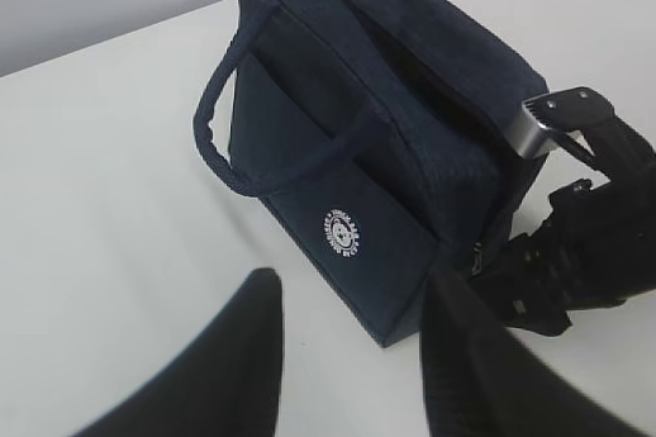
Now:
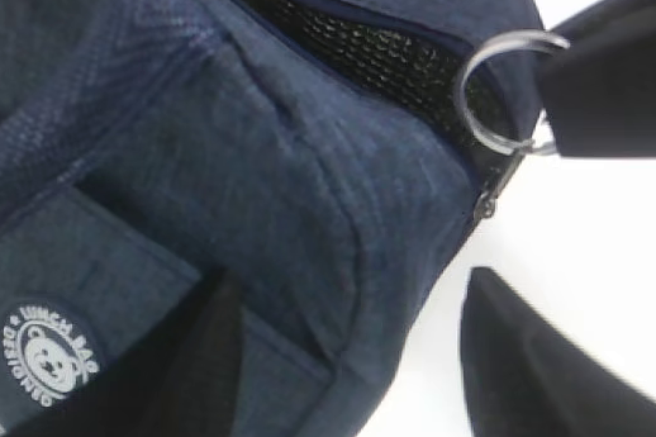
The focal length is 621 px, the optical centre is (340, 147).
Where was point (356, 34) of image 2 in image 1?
[453, 94]
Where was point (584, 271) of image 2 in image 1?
out of view
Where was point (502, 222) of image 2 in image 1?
hidden
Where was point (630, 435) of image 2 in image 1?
on the gripper
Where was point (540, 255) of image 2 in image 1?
hidden
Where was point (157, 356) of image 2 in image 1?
on the gripper
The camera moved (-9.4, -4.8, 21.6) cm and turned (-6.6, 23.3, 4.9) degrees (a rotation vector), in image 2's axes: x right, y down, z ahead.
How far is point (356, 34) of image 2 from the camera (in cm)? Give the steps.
Match in image 1: (453, 94)
Lens distortion: small
Without the rotation = (453, 94) rotated by (6.6, -23.3, -4.9) degrees = (188, 20)
Disparity in x = 188 - 356 = -168 px
Pixels from centre = 188 - 340 = -152 px
Depth = (focal length · move right - pixels from centre · move ahead) / disparity = (621 · (-9.4) - (-152) · 21.6) / (-168) = (-5837.4 - (-3283.2)) / (-168) = -2554.2 / (-168) = 15.2 cm
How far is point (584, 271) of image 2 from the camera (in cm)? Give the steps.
Match in image 1: out of view, so can't triangulate
Depth by eye ≈ 36.7 cm
